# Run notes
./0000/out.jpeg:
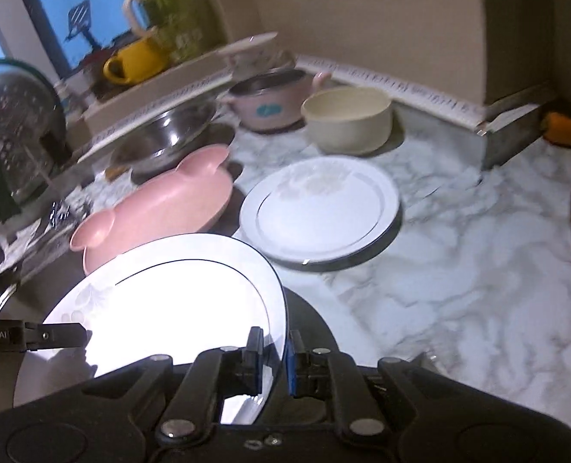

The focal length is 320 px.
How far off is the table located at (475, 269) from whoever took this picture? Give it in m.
About 0.230 metres from the camera.
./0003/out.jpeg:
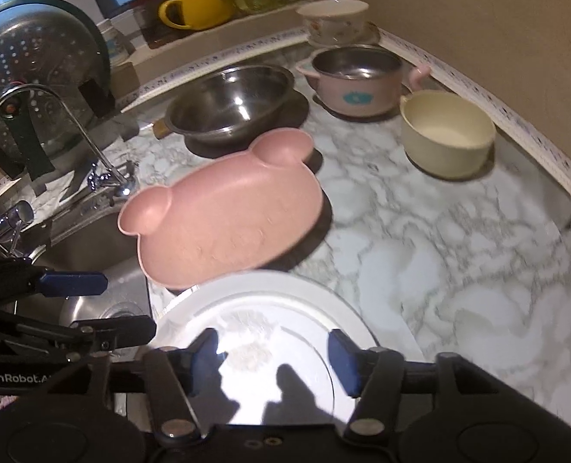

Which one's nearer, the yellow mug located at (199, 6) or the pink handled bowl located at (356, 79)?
Looks like the pink handled bowl.
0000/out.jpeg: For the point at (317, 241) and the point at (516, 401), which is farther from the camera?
The point at (317, 241) lies farther out.
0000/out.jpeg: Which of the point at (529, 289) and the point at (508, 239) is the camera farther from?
The point at (508, 239), it's more distant.
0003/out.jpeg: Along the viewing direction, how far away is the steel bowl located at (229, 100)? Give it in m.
0.477 metres from the camera.
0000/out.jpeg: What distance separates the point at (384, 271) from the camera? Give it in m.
Maybe 0.251 metres.
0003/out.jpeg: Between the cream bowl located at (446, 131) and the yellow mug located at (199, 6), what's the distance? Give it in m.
The distance is about 0.418 metres.
